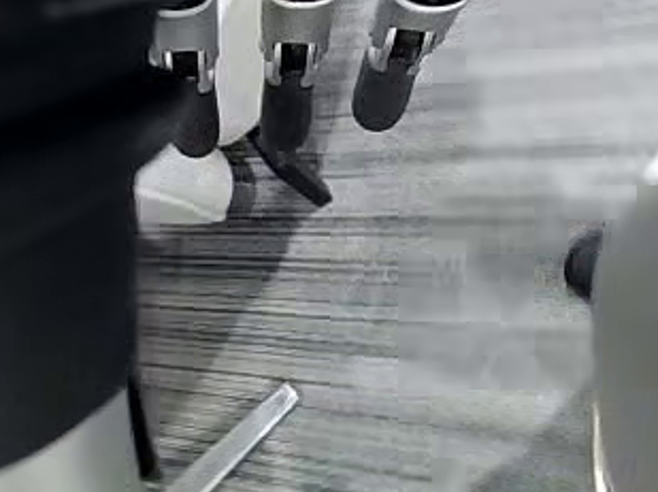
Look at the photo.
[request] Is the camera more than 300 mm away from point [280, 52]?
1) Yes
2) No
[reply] 2) No
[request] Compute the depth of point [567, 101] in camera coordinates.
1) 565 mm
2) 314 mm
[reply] 1) 565 mm
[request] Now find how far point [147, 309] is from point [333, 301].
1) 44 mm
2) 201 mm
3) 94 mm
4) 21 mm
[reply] 2) 201 mm
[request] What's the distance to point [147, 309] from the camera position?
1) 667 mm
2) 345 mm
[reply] 1) 667 mm
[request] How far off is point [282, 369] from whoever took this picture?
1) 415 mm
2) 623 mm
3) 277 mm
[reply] 2) 623 mm
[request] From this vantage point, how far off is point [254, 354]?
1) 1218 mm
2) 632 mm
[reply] 2) 632 mm
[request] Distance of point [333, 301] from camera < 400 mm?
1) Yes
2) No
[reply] 2) No
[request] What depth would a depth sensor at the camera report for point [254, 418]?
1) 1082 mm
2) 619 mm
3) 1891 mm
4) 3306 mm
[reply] 2) 619 mm
